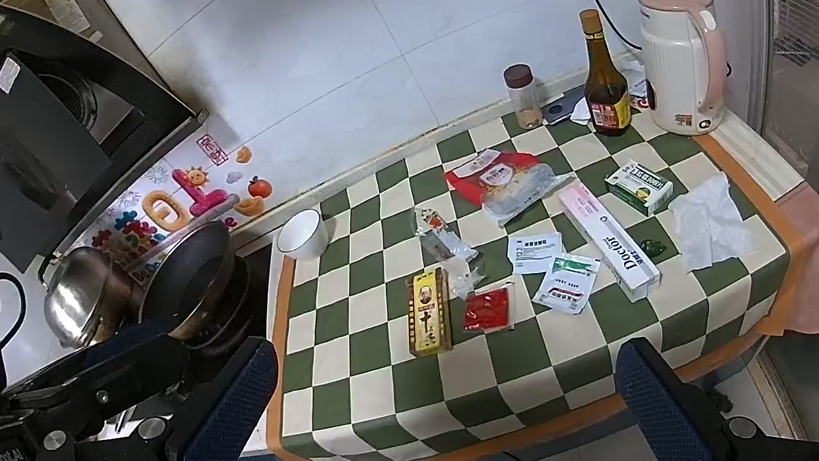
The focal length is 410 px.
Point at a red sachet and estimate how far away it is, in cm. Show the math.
Position in the image: (488, 308)
Edges: (464, 310), (508, 310)
Size in pixels = 508 - 464 = 44 px
Actual size ≈ 6.4 cm
Depth = focal length · actual size / size in pixels = 410 · 6.4 / 44 = 59.6 cm
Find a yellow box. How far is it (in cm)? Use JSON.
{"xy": [429, 312], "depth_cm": 59.7}
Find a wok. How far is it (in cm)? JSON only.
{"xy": [191, 284], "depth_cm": 83.5}
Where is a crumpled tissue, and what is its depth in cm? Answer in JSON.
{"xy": [710, 222], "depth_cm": 49.5}
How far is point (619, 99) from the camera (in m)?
0.629
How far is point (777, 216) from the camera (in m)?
0.451
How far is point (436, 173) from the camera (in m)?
0.807
